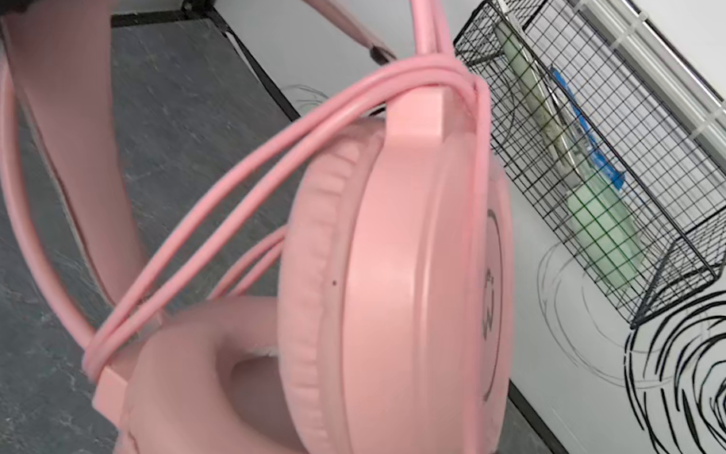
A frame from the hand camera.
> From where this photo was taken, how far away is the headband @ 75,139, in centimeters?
The headband @ 75,139 sits about 20.7 centimeters away.
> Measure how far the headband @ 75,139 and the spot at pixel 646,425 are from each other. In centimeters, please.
67.7 centimeters
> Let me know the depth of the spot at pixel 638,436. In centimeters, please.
Depth: 64.5 centimeters.
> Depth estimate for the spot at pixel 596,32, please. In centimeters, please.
The camera is 48.1 centimeters from the spot at pixel 596,32.
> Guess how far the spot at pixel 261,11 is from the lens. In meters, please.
Estimated at 0.823 meters.
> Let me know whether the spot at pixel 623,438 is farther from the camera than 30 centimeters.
Yes
